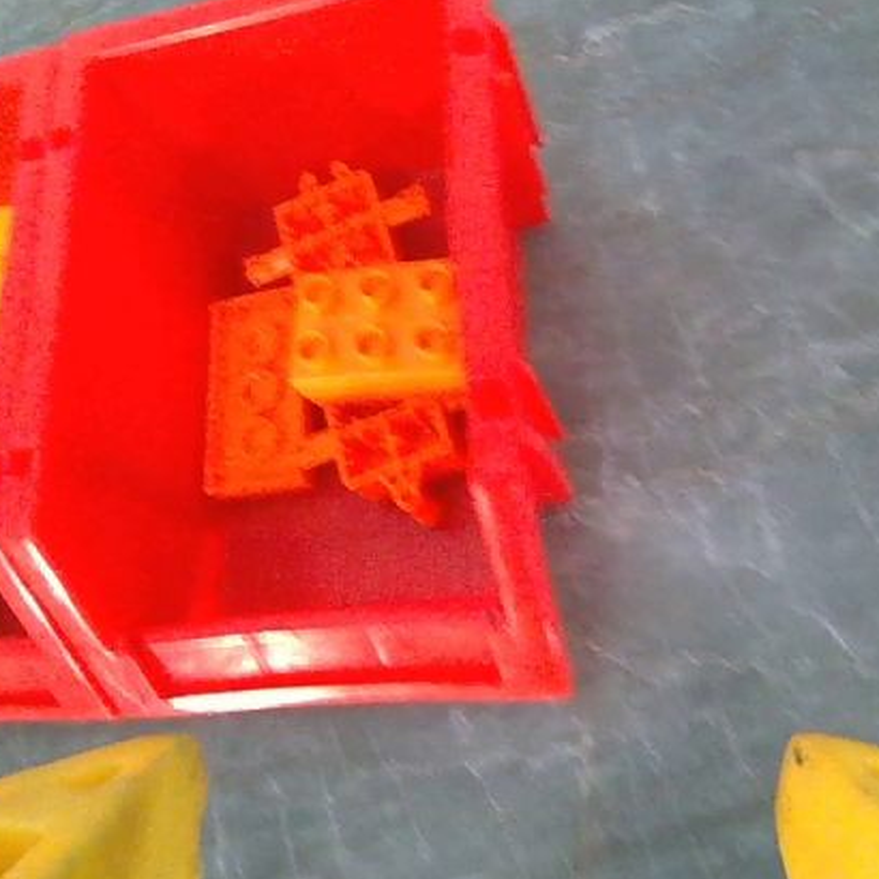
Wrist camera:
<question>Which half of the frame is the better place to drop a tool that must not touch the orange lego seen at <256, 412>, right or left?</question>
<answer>right</answer>
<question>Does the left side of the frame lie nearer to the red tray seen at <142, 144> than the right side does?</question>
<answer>yes</answer>
